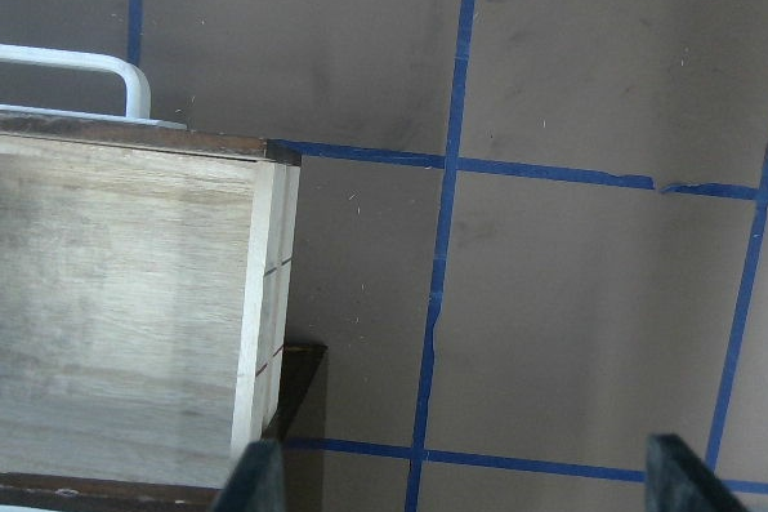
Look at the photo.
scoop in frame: No
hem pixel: Not in this picture
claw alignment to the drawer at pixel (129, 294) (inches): 7.0 to the left, 0.1 up
